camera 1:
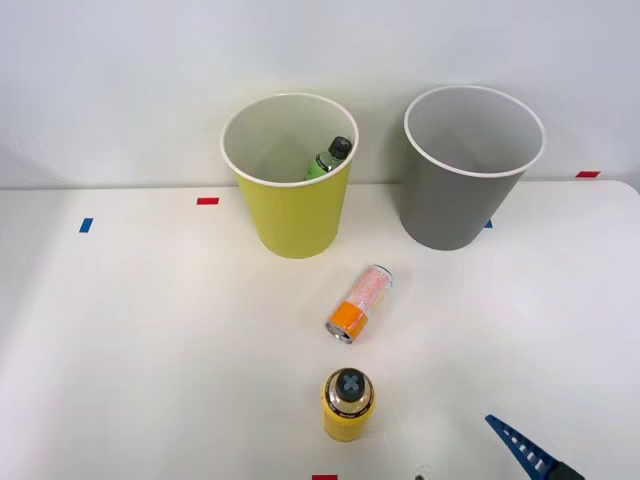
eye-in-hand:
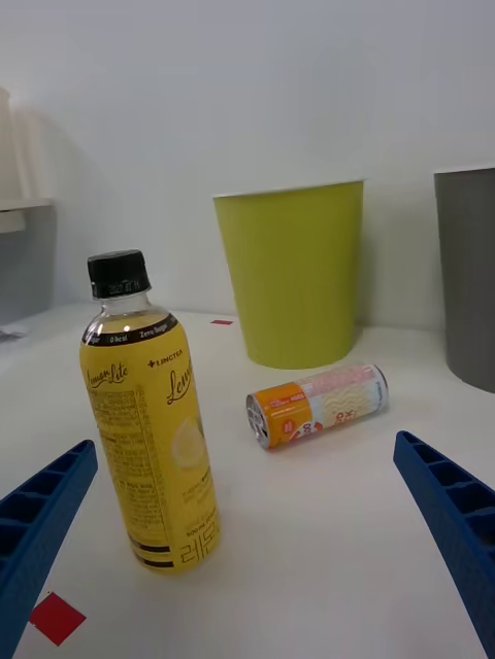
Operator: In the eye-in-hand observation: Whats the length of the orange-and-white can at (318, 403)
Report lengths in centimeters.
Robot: About 14.0cm.
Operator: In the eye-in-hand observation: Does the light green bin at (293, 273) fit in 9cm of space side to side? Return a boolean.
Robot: False
